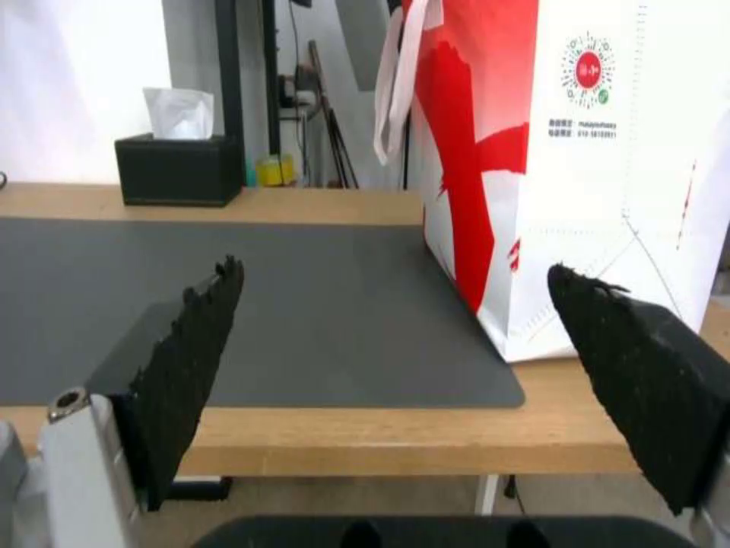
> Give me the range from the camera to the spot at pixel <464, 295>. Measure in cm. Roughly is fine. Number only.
38
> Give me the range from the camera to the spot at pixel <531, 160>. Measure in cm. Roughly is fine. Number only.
31
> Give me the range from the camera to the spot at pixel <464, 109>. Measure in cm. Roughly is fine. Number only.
34
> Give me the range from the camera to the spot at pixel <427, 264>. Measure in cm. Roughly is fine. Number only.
52
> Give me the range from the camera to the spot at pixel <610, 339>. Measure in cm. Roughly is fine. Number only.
10
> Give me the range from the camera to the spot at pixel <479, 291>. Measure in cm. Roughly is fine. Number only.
36
